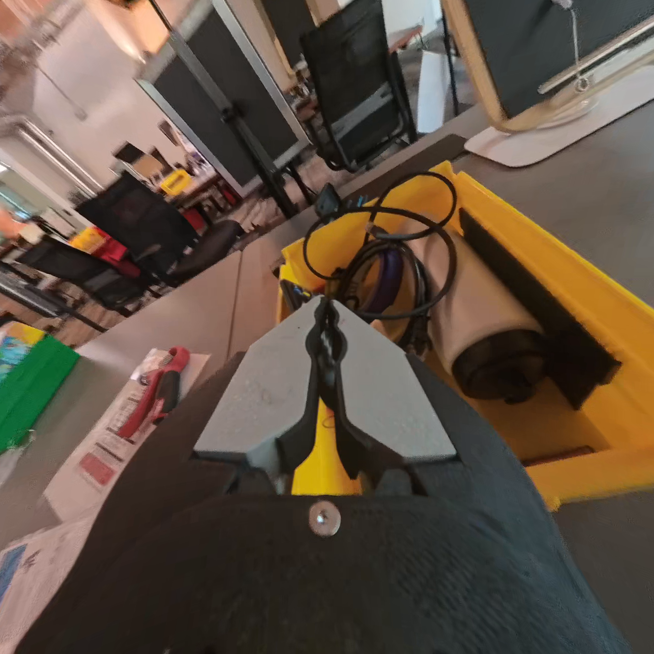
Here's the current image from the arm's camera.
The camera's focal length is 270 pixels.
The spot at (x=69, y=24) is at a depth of 4.29 meters.
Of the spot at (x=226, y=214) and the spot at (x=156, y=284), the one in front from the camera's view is the spot at (x=156, y=284).
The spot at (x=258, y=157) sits 0.67 meters from the camera.
